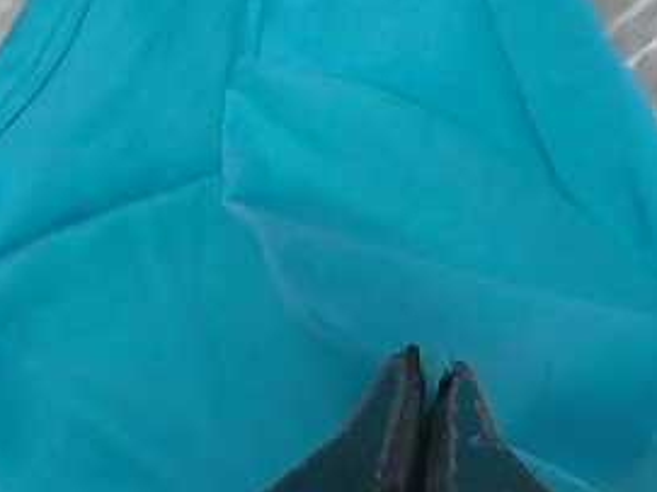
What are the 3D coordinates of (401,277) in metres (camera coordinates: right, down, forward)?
(0.020, 0.008, 0.252)

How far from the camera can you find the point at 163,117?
0.814 ft

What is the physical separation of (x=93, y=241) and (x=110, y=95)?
0.036m

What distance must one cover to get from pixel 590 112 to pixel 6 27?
149 mm

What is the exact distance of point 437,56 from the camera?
247mm

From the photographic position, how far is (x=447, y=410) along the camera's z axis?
0.118m

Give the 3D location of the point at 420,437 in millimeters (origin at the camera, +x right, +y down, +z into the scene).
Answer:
(11, 23, 114)

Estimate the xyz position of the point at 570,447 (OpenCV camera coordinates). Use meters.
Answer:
(0.067, 0.055, 0.253)

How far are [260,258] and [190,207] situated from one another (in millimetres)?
22

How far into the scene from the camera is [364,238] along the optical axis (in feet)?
0.823

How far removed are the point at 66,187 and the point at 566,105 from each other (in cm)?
13.0

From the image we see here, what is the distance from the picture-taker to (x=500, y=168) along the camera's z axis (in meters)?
0.254

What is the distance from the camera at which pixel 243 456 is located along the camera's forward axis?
26.1 cm

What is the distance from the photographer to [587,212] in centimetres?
25.8

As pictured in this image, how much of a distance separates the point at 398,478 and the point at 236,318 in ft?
0.534

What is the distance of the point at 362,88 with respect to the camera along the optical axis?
24.7cm

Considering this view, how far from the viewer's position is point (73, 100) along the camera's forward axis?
0.245 m

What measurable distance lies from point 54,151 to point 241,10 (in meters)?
0.058
